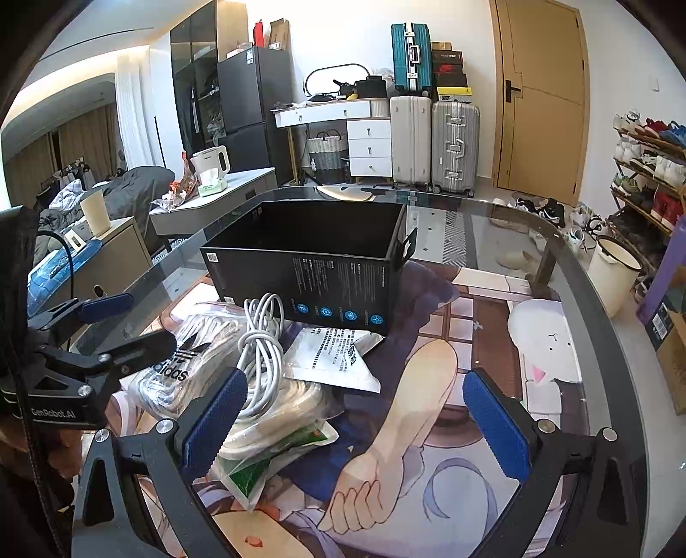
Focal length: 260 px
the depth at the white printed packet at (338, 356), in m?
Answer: 0.183 meters
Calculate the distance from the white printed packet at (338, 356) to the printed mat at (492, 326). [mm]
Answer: 143 millimeters
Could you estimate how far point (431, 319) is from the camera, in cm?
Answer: 23.1 centimeters
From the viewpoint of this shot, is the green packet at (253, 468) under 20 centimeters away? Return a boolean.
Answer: true
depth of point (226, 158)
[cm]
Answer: 118.8 centimeters
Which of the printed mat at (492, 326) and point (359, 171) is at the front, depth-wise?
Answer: the printed mat at (492, 326)
